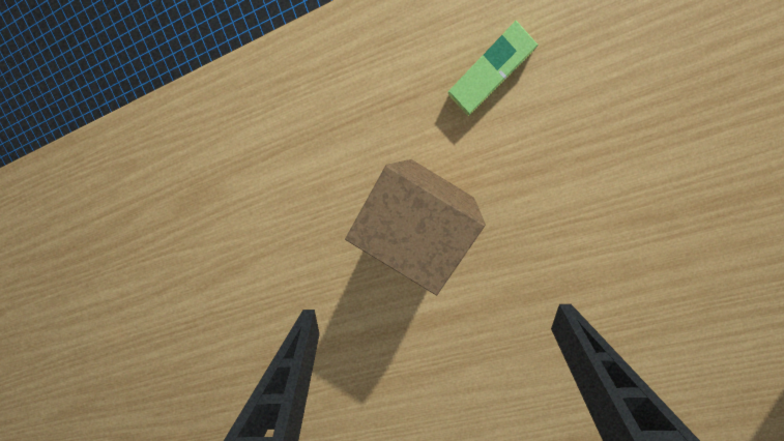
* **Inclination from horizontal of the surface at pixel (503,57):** 0°
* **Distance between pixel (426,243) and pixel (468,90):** 12.5 cm
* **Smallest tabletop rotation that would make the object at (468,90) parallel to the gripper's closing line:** 44°
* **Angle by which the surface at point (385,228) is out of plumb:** 90°
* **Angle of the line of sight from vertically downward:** 14°
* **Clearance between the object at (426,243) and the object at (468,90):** 4.6 cm
